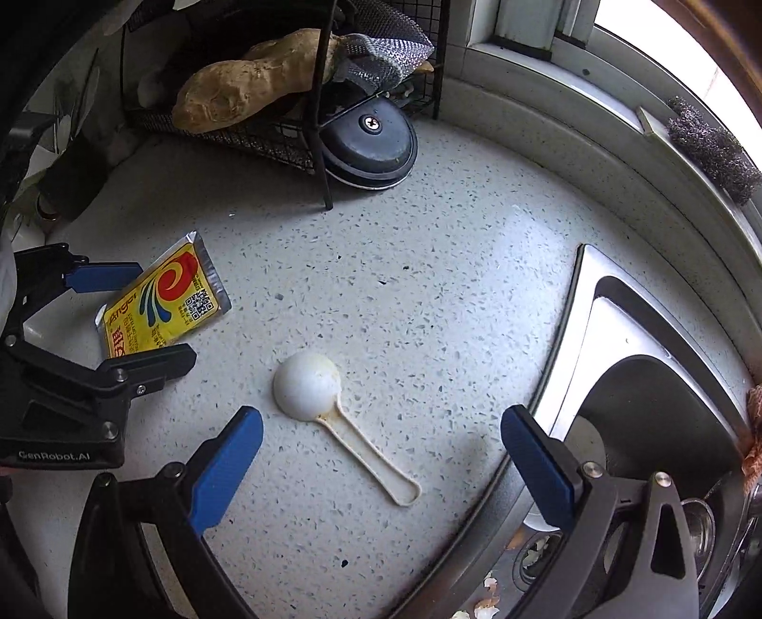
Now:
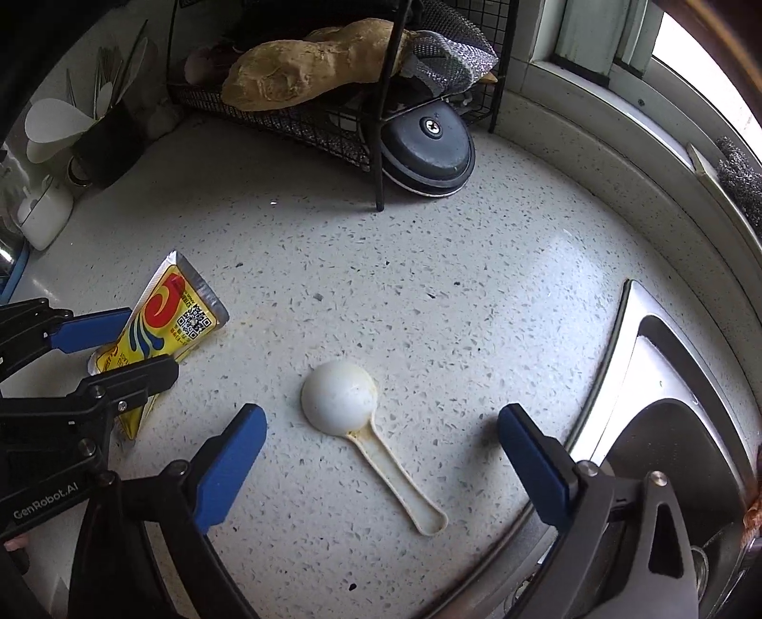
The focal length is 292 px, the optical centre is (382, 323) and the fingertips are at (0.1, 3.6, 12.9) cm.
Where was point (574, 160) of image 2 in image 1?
[519, 136]
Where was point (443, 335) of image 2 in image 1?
[396, 317]
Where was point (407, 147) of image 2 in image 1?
[349, 147]
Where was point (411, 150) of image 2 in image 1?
[352, 149]
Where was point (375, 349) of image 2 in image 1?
[335, 338]
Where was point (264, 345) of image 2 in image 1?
[236, 347]
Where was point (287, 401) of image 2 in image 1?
[262, 394]
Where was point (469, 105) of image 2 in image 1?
[410, 96]
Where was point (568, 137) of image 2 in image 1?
[511, 115]
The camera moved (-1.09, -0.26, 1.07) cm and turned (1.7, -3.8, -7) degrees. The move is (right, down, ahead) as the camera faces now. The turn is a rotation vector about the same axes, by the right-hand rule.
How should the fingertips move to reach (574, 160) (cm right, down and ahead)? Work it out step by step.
In image 1: (519, 136)
Lens distortion: too large to triangulate
Estimated depth ≈ 15.8 cm
Right of the camera ≈ 14.4 cm
Down from the camera ≈ -12.3 cm
From the fingertips = (right, down, depth) - fingertips = (14.4, -12.3, 15.8) - (0.1, 3.6, 12.9) = (14.3, -15.9, 2.9) cm
Between the fingers? no
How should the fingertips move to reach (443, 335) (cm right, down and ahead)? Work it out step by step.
In image 1: (396, 317)
Lens distortion: small
Corrected for the turn = (396, 317) rotated by (-1.7, 3.8, 7) degrees = (416, 329)
Parallax in x = 416 - 443 = -27 px
Pixels from centre = 416 - 382 = 34 px
Depth = (focal length × move right - pixels from centre × move ahead) / parallax = (292 × (-1.09) - 34 × 1.07) / (-27) = (-318.28 - 36.38) / (-27) = -354.66 / (-27) = 13.1 cm
Right of the camera = (x - centre x) × depth / focal length = (443 - 382) × 13.1 / 292 = 2.7 cm
Down from the camera = (y - centre y) × depth / focal length = (335 - 323) × 13.1 / 292 = 0.5 cm
From the fingertips = (right, down, depth) - fingertips = (2.7, 0.5, 13.1) - (0.1, 3.6, 12.9) = (2.6, -3.1, 0.2) cm
Between the fingers? no
